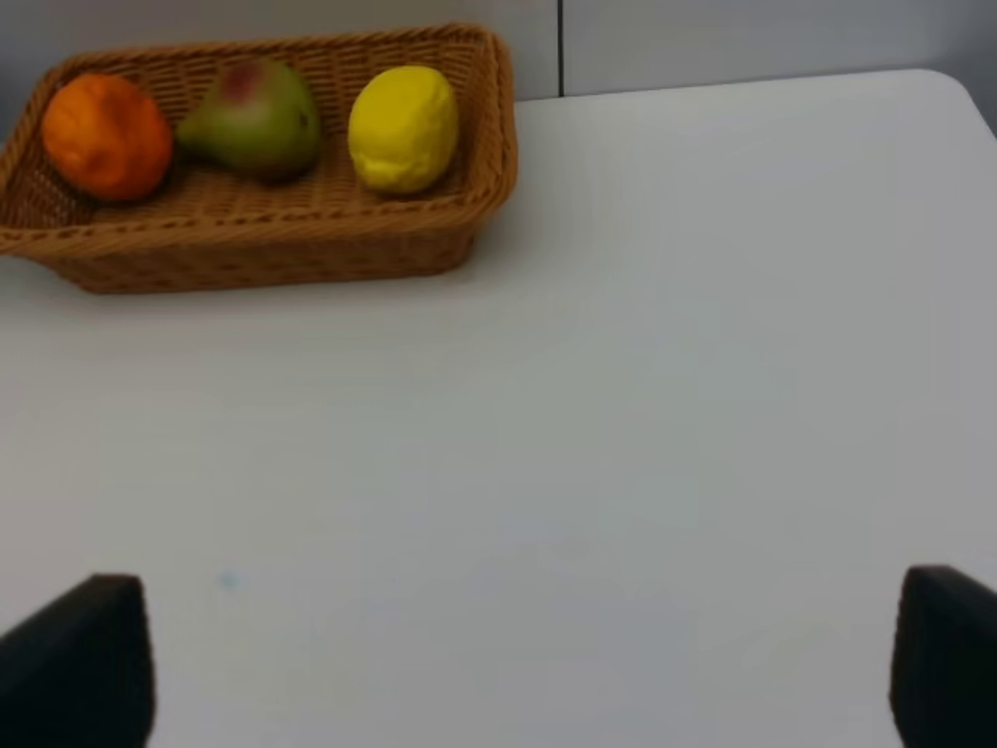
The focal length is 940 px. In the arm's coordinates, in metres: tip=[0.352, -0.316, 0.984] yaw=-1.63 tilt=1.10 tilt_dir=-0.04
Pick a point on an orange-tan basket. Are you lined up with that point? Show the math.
Orange-tan basket: pixel (264, 248)
Going straight down, the gripper lands: below the image
Offset right in the image: about -0.140 m
Offset up in the image: about 0.335 m
Image right, in the arm's axes = (cos(yaw), sin(yaw)) = (cos(-1.63), sin(-1.63)) = (-0.059, -0.998)
Image up, in the arm's axes = (-sin(yaw), cos(yaw)) = (0.998, -0.059)
Move = offset right * image right + offset up * image up = -0.140 * (-0.059, -0.998) + 0.335 * (0.998, -0.059) = (0.343, 0.120) m
New position = tip + move = (0.352, -0.316) + (0.343, 0.120) = (0.695, -0.196) m
Distance to move = sqrt(0.343^2 + 0.120^2) = 0.363 m
Lined up (within 0.02 m)? 0.363 >= 0.02, so no
